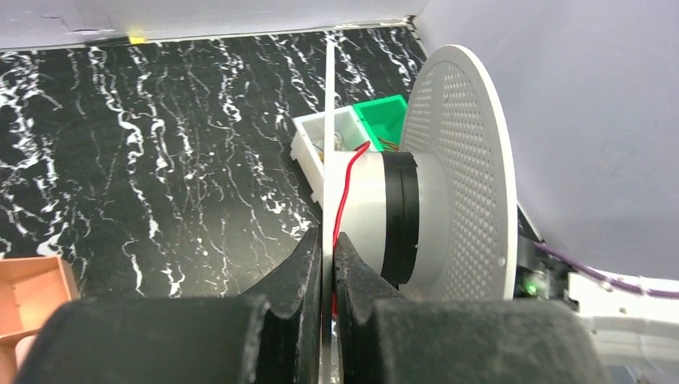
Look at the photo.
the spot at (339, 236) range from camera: 13.5 centimetres
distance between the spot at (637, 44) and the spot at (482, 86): 65.3 centimetres
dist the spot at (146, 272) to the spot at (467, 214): 47.5 centimetres
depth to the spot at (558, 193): 74.2 centimetres
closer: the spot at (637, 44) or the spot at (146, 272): the spot at (146, 272)
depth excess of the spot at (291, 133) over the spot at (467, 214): 51.2 centimetres
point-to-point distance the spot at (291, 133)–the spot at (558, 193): 58.3 centimetres
